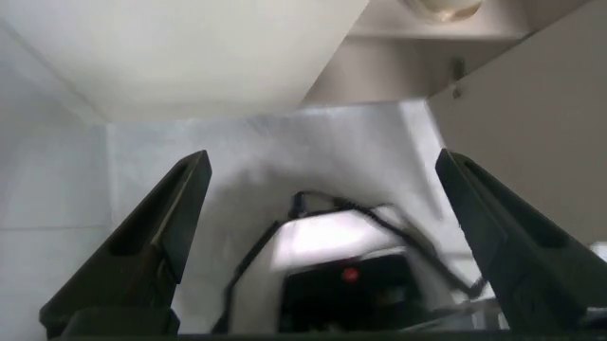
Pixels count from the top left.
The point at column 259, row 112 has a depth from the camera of 708 millimetres.
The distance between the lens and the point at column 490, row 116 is 680 millimetres.
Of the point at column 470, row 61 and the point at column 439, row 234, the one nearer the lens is the point at column 470, row 61.
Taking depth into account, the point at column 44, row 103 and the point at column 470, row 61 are 819 millimetres apart.
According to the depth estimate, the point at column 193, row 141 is 777 millimetres from the camera.
